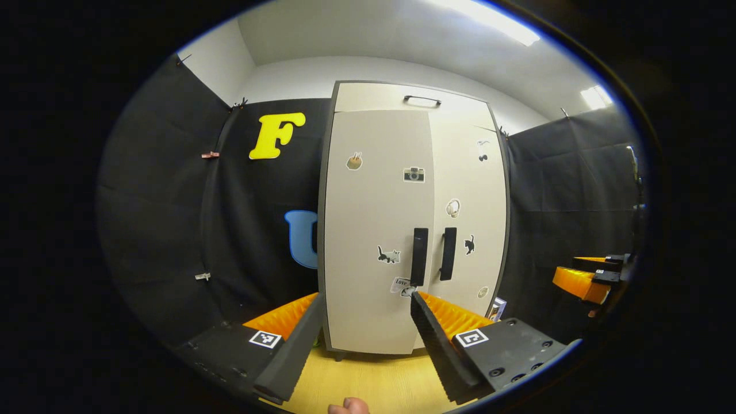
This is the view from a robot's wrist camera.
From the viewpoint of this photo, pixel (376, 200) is 15.5in away.
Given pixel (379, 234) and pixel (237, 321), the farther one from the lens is pixel (237, 321).
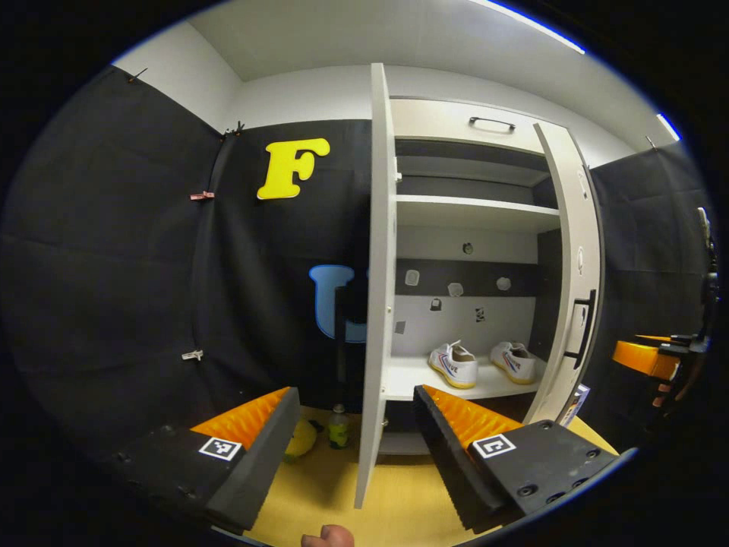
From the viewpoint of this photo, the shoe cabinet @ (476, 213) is 19.7in away.
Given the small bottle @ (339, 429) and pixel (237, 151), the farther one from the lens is pixel (237, 151).
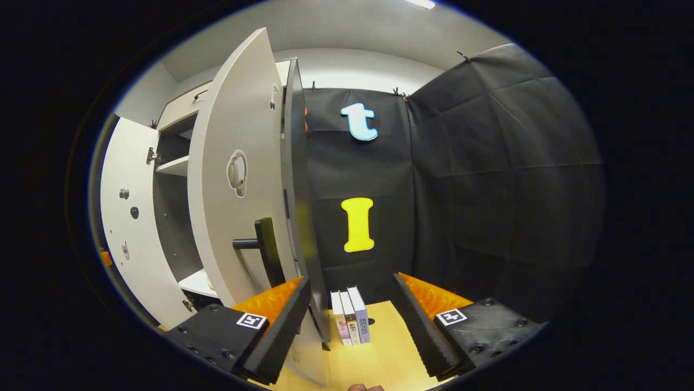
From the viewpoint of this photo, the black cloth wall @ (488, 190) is 20.5in away.
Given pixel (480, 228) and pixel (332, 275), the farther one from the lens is pixel (332, 275).
